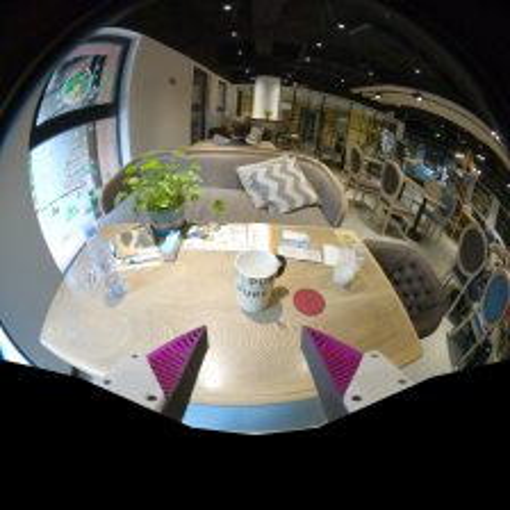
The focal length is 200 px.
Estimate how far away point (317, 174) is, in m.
1.420
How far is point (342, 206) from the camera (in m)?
1.188
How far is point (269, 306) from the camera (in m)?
0.484
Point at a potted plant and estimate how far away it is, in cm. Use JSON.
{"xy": [165, 192], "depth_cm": 54.2}
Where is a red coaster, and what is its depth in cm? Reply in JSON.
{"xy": [308, 299], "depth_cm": 51.1}
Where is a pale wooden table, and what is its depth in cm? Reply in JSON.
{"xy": [137, 342], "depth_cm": 35.8}
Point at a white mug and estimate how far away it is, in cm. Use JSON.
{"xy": [260, 278], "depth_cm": 38.1}
